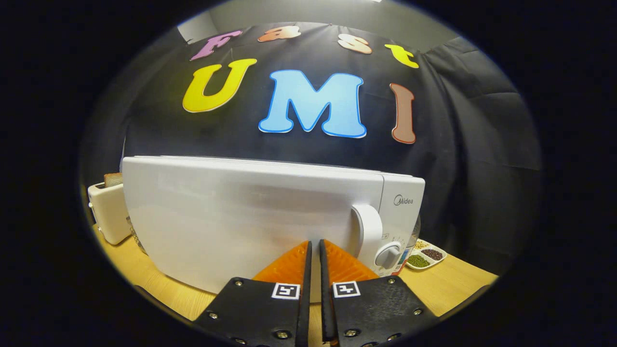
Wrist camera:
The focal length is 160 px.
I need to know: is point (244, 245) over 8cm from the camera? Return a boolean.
True
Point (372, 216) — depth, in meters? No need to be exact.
About 0.13m.
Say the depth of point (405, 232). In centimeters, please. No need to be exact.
Maybe 17cm.
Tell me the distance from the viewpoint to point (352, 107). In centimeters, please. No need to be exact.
About 49cm.
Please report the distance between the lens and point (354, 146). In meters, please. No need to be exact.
Somewhere near 0.51m.
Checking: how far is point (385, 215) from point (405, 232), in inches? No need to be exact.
Somewhere around 2in.
